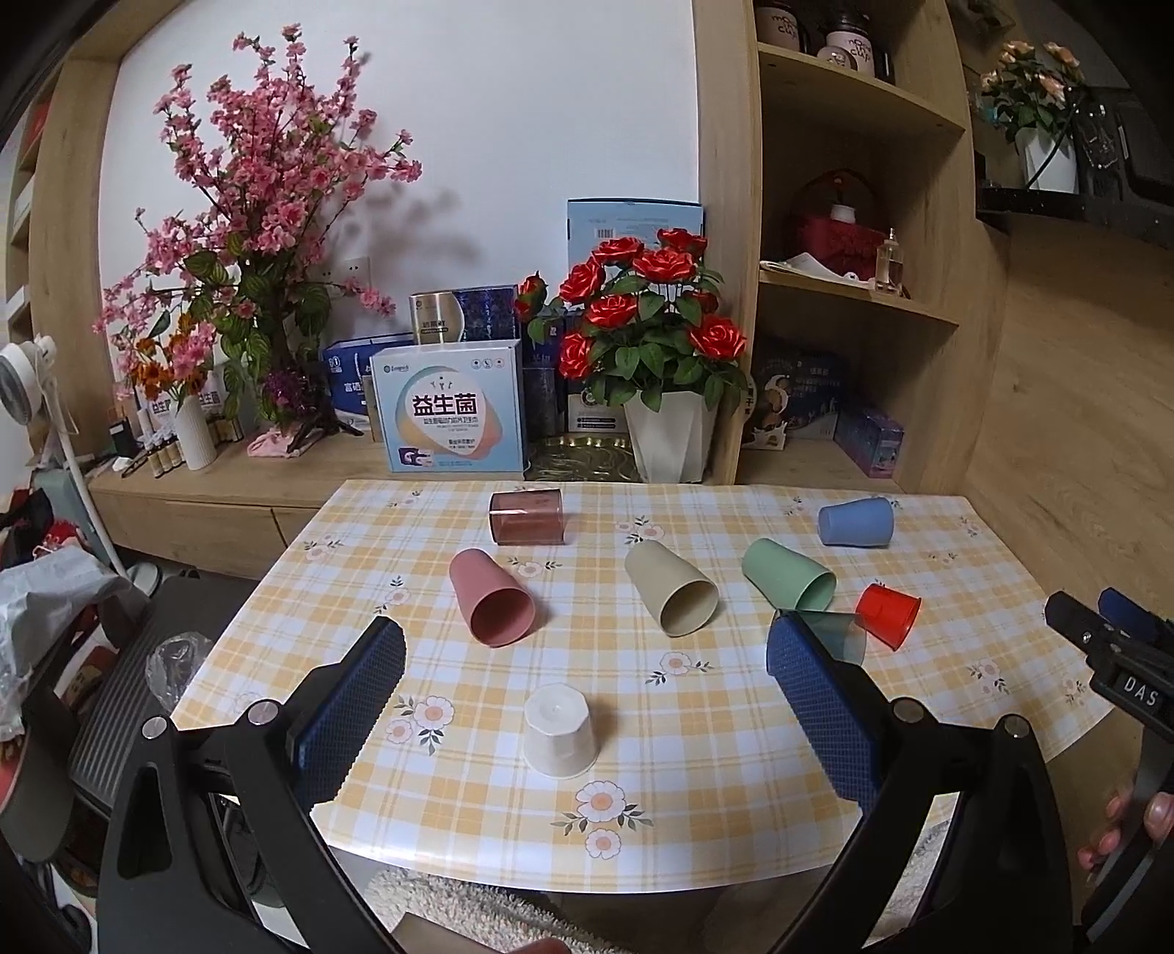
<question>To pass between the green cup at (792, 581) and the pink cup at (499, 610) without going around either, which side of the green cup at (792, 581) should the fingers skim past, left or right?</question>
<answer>Left</answer>
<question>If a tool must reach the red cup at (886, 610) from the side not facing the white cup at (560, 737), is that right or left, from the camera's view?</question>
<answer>Right</answer>
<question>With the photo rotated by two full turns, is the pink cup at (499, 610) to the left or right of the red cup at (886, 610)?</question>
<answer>Left</answer>
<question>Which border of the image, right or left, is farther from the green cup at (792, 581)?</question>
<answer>Left</answer>
